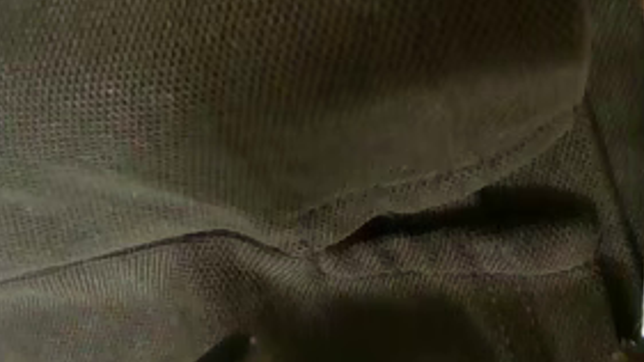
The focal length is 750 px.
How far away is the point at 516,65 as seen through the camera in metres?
0.090

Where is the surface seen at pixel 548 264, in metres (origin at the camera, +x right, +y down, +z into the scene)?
(0.037, 0.014, 0.118)

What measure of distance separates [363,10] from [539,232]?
49 mm

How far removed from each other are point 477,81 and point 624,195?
37 mm

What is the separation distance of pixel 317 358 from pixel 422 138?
0.172 ft

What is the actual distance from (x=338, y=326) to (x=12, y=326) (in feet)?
0.219

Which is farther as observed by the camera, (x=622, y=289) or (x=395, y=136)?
(x=622, y=289)

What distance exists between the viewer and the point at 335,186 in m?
0.109

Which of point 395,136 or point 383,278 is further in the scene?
point 383,278

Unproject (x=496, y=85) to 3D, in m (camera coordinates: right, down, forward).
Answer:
(0.022, -0.012, 0.092)

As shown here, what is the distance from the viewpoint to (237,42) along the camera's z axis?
0.310ft

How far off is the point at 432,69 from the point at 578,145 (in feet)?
0.097

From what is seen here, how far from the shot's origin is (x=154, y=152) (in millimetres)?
104

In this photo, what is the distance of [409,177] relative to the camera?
10.9 cm

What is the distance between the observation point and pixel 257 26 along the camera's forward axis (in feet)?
0.305

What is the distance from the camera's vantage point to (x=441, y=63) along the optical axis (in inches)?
3.60

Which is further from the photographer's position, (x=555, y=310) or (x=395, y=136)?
(x=555, y=310)

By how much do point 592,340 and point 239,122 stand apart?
0.231 feet

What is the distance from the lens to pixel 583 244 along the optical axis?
0.380ft

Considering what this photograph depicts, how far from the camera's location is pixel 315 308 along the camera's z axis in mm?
134

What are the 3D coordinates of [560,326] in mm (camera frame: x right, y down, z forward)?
(41, 25, 124)
